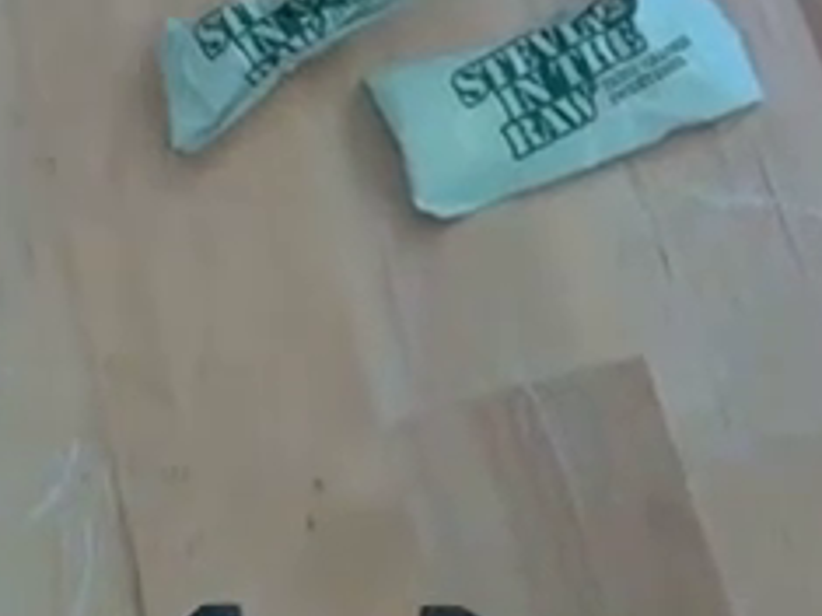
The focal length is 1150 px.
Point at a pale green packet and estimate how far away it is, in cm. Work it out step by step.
Location: (519, 113)
Edges: (399, 143), (721, 16)
Size in pixels = √((721 − 399)² + (143 − 16)²) = 346 px
True size ≈ 5.7 cm
Distance from the camera = focal length × true size ÷ size in pixels = 1150 × 5.7 ÷ 346 = 18.9 cm
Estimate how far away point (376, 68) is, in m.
0.20
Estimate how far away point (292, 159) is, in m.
0.20
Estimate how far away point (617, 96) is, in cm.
18.5
